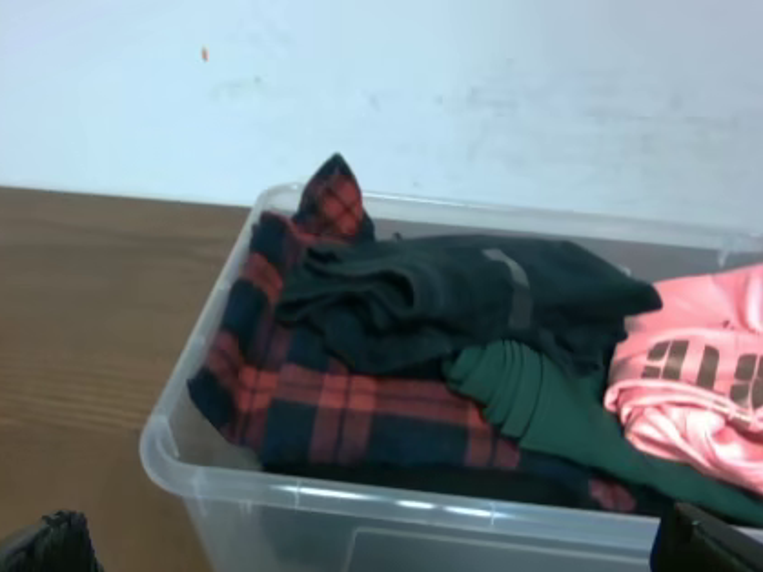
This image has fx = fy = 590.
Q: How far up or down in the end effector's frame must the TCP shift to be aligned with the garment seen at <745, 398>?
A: The TCP, moving up or down in the gripper's frame to center on the garment seen at <745, 398>, needs to go 8.8 centimeters down.
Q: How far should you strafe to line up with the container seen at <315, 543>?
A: 2.1 centimeters to the left, more or less.
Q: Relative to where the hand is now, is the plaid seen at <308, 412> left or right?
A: Left, no doubt.
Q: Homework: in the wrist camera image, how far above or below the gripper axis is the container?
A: A correction of 14.7 centimeters down.
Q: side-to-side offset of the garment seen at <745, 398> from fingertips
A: Probably 19.4 centimeters to the right.
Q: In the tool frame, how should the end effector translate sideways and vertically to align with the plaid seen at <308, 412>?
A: To line the gripper up with the plaid seen at <308, 412> in its own frame, it should move 2.5 centimeters to the left and 9.7 centimeters down.
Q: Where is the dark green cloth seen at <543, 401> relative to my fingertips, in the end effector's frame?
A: It's 9.4 centimeters to the right, 9.3 centimeters down and 18.4 centimeters forward.
